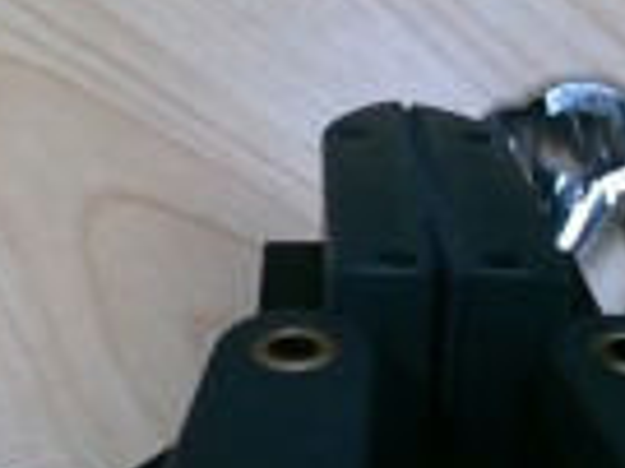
Query: What's the distance from my viewpoint to point column 340, row 247?
Result: 79 mm.
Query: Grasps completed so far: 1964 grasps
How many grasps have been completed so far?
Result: So far, 1964 grasps have been completed.
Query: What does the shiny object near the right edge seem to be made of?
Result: It seems to be made of shiny, silvery metal.
Query: Compare point column 502, row 30 with the silvery metal clasp at column 585, row 159: which one is closer to the camera?
Result: The silvery metal clasp at column 585, row 159.
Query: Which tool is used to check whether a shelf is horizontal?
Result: A spirit level.
Query: Quick check: how far is point column 543, row 382 from the silvery metal clasp at column 585, row 159?
Result: 35 mm.
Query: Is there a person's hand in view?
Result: No, there isn't.
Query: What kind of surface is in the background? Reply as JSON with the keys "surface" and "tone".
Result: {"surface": "wood grain", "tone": "light"}
Query: Report the depth value at point column 155, row 266.
Result: 120 mm.
